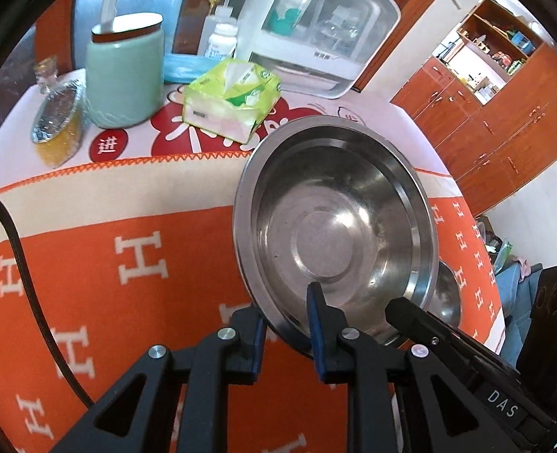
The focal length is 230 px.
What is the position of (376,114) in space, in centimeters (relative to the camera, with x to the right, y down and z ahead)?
(25.8, -30.1, 51.8)

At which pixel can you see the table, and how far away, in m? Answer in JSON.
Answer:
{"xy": [118, 285], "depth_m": 0.158}

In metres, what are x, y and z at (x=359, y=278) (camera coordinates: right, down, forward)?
(0.062, 0.039, 0.164)

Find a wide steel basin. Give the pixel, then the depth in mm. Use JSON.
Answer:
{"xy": [337, 237], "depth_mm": 170}

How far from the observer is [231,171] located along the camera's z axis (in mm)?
256

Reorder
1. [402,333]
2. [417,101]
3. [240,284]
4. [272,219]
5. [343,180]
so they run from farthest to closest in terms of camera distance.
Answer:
[417,101] → [240,284] → [343,180] → [272,219] → [402,333]

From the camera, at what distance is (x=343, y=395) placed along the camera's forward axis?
0.595 ft

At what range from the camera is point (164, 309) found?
6.54 inches

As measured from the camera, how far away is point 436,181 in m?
0.486

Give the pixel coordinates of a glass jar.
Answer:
(57, 129)

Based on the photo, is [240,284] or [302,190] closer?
[302,190]

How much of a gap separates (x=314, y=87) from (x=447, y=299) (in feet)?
1.477

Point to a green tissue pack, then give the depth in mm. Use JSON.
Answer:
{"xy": [230, 99], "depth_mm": 232}

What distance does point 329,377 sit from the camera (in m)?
0.063

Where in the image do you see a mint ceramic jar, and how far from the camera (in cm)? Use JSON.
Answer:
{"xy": [124, 73], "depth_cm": 16.4}

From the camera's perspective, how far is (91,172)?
0.187m

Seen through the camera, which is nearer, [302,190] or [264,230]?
[264,230]

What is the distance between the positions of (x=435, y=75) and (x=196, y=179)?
226.6cm

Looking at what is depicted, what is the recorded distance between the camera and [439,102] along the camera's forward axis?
55.51 inches

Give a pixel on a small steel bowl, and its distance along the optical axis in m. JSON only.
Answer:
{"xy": [447, 297], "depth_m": 0.244}

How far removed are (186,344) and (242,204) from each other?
0.136 m

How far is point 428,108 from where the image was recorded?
60.03 inches

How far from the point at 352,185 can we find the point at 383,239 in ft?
0.166
